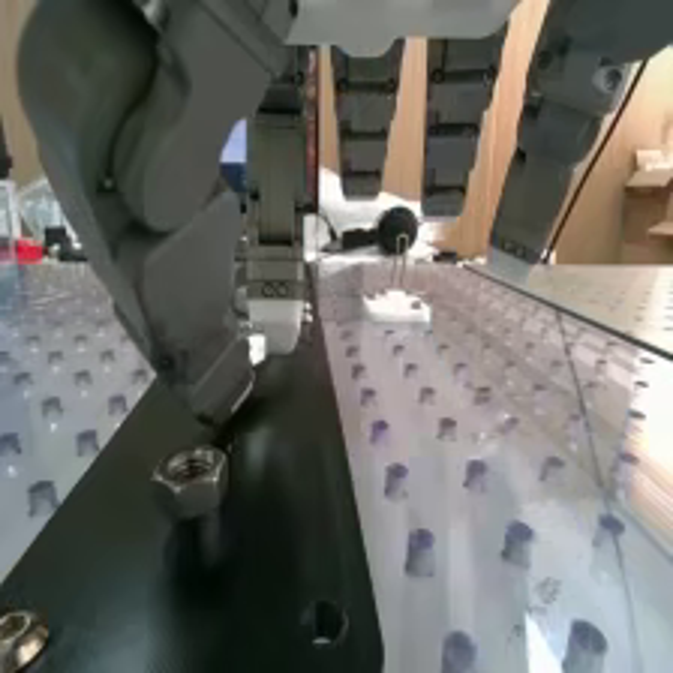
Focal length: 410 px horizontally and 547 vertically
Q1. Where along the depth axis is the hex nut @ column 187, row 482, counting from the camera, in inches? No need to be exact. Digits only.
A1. 3

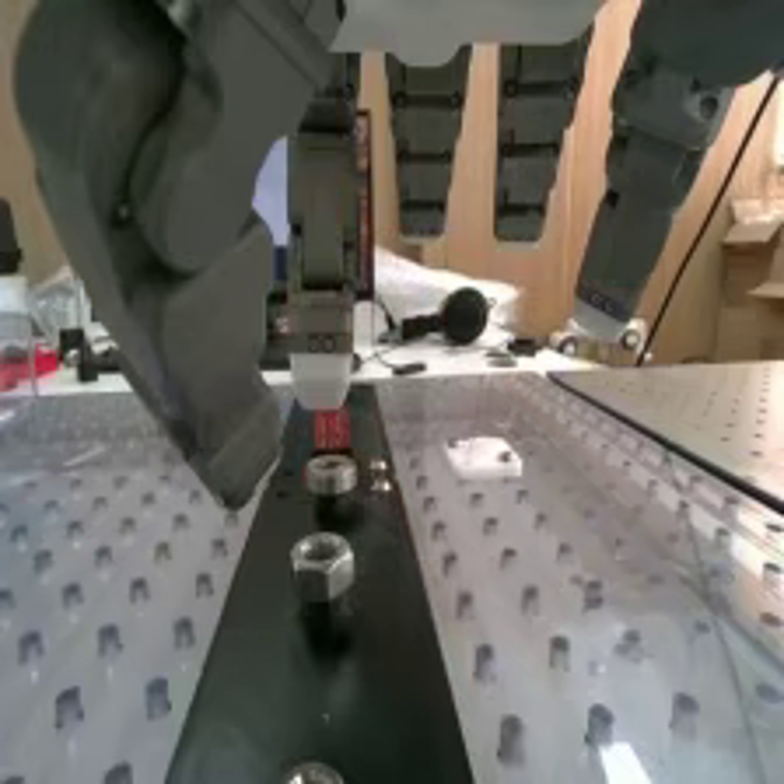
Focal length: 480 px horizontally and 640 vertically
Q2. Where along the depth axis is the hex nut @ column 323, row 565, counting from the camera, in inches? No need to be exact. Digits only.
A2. 6

